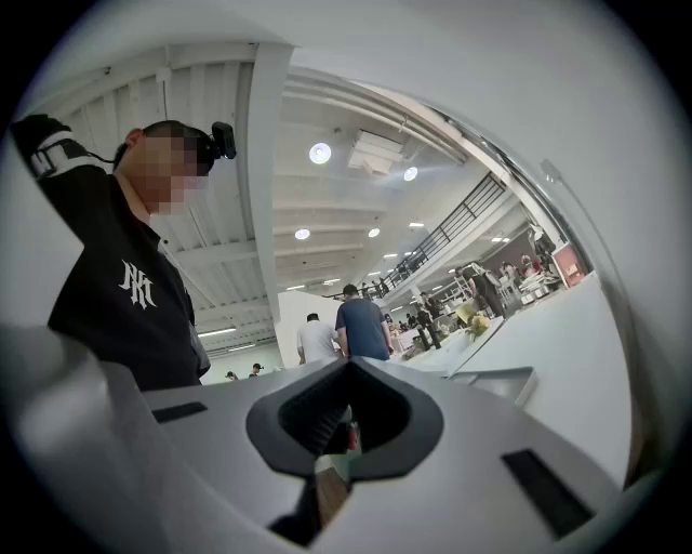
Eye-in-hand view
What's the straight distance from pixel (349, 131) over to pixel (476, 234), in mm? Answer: 4550 millimetres.
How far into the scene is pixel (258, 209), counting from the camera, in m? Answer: 1.443 metres.
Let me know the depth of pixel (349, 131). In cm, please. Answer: 312.2 centimetres.
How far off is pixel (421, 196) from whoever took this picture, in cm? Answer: 533.8 centimetres.
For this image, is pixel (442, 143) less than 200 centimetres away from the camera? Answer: No.
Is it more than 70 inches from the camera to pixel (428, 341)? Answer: No.
